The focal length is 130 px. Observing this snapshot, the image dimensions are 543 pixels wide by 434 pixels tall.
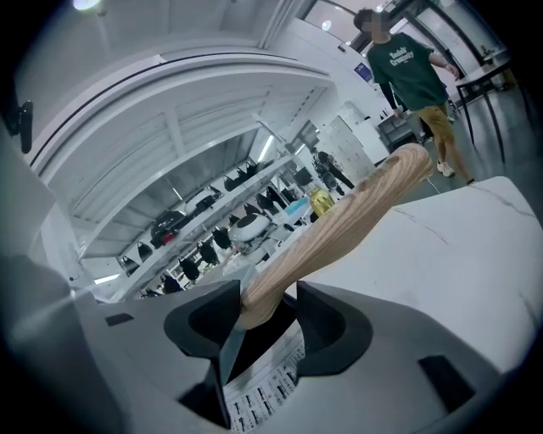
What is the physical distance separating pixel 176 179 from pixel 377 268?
1179 mm

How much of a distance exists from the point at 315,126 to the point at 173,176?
3914 mm

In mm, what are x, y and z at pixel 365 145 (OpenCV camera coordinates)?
(2260, -1724, 2421)

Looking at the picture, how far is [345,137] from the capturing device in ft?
8.60

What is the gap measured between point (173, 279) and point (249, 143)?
5.218 feet

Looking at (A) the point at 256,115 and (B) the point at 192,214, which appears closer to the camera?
(B) the point at 192,214

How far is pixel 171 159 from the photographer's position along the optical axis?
5.503 feet

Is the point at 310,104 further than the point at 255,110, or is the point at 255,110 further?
the point at 310,104

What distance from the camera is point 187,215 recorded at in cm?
79.6

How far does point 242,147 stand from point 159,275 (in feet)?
5.04

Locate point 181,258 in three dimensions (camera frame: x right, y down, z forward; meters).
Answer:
(-0.880, 0.402, 1.079)

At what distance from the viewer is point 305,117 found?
3144 millimetres

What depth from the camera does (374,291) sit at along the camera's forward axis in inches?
5.21

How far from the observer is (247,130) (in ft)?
3.21

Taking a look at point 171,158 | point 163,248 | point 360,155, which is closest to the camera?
point 163,248

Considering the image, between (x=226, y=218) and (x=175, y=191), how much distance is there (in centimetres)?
56.4

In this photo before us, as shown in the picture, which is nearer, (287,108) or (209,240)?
(209,240)

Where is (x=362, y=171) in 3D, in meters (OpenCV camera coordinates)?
(2.364, -1.176, 2.784)

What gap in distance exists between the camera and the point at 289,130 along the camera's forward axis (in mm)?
3694

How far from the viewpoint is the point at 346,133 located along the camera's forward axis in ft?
8.37

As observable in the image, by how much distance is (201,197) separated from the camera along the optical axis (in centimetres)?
78.5

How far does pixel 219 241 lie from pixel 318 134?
12.332 feet

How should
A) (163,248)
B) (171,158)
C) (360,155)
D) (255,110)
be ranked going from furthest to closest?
1. (360,155)
2. (255,110)
3. (171,158)
4. (163,248)
